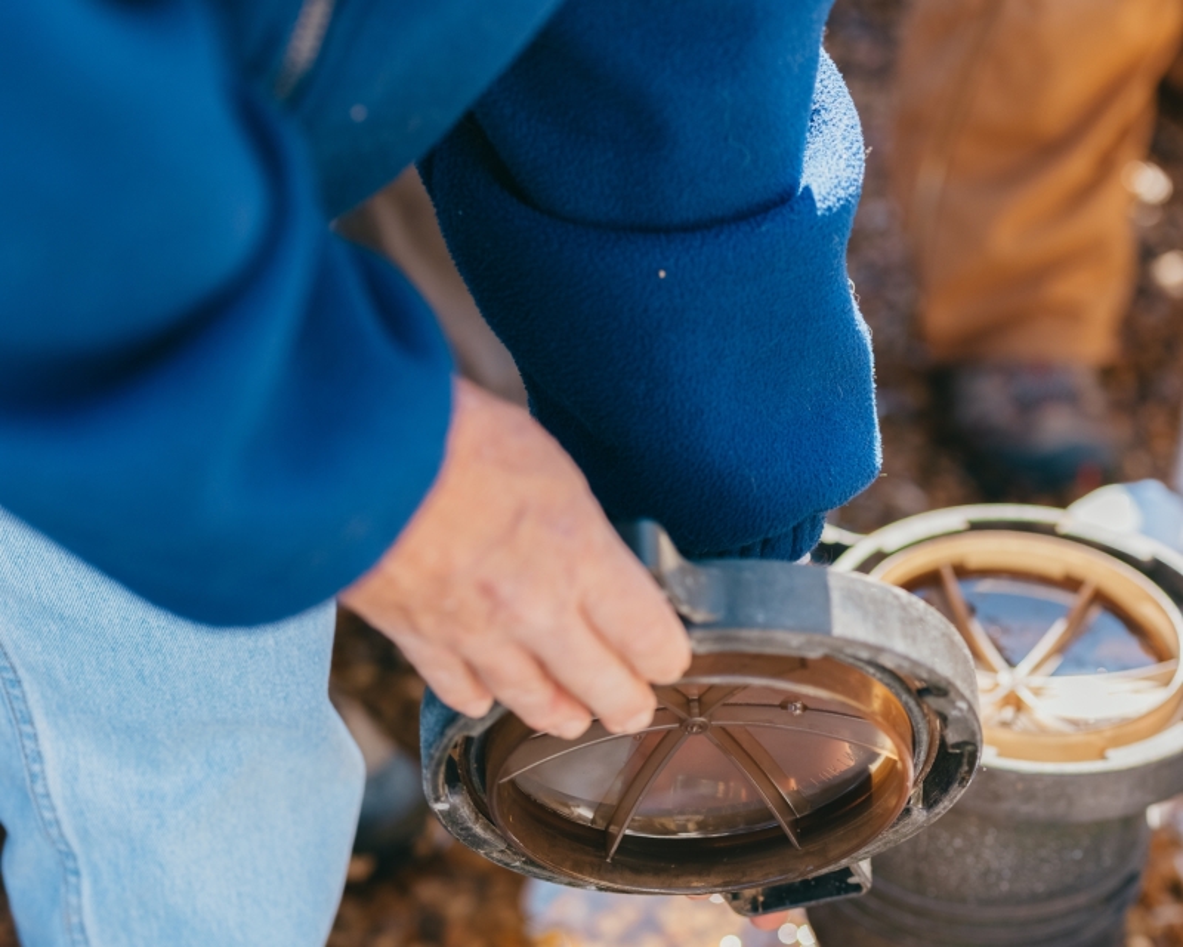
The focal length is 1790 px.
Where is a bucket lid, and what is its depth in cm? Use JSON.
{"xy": [734, 745], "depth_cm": 59.2}
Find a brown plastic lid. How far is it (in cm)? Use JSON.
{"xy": [712, 779], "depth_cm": 61.4}
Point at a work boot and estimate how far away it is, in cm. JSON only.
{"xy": [1028, 423], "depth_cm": 120.5}
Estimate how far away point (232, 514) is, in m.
0.418
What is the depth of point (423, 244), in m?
1.038
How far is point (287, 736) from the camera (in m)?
0.620
